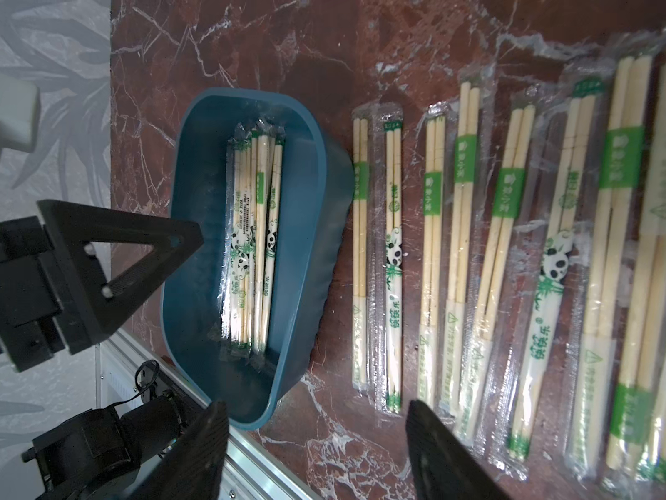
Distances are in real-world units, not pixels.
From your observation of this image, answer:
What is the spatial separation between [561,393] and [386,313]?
10.8 centimetres

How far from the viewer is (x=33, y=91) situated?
0.451ft

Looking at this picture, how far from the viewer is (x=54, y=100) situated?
42.9 centimetres

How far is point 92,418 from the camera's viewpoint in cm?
30.3

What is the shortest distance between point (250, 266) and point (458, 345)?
190mm

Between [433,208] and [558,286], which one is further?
[433,208]

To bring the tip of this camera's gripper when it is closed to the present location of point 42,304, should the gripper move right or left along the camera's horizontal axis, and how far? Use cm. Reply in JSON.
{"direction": "left", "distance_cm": 12.7}

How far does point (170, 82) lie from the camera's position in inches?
13.71

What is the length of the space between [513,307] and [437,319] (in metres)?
0.045

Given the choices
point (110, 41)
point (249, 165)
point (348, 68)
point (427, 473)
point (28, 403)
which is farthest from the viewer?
point (28, 403)

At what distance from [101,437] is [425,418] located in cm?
38.8

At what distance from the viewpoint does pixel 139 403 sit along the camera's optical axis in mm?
445

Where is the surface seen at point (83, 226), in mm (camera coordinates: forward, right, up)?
(129, -122, 11)

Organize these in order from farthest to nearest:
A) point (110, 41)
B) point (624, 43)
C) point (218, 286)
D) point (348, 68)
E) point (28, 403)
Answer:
point (28, 403) > point (110, 41) > point (218, 286) > point (348, 68) > point (624, 43)

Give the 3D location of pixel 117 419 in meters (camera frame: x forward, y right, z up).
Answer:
(0.322, -0.262, -0.191)

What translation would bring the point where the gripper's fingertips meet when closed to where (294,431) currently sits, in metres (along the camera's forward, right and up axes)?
(0.188, -0.034, -0.120)

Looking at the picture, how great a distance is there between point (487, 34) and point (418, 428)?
0.670 feet

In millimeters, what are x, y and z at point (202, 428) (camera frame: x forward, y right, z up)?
(77, -37, -47)

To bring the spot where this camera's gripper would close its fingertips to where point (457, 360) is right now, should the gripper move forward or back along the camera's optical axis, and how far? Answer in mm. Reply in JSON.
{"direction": "forward", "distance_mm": 99}

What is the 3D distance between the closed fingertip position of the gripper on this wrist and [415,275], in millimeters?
136

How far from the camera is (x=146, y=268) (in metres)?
0.153

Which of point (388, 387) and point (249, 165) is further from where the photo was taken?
point (249, 165)

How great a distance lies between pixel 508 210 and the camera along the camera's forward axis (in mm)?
173

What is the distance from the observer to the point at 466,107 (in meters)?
0.182

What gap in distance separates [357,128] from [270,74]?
4.47 inches

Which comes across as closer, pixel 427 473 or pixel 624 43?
pixel 427 473

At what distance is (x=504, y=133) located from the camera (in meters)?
0.176
